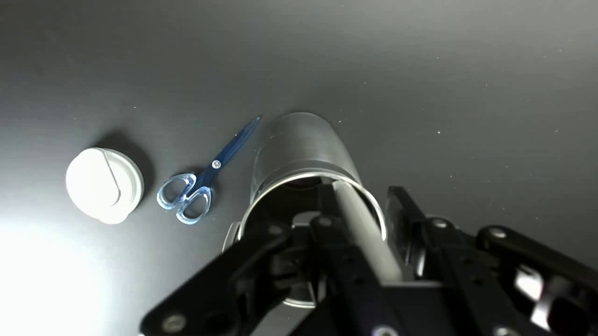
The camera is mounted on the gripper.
point column 10, row 254 camera range	44.6 centimetres
point column 353, row 260/the round white lid @ column 103, row 185 farther from lens	the round white lid @ column 103, row 185
viewer distance to point column 321, row 230	12.1 centimetres
point column 440, row 212 camera depth	44.5 centimetres
depth of point column 174, row 103	39.7 centimetres
depth of point column 168, row 20	37.3 centimetres
point column 486, row 95 z-depth	40.5 centimetres
the round white lid @ column 103, row 185 distance from point column 486, row 95	46.3 centimetres
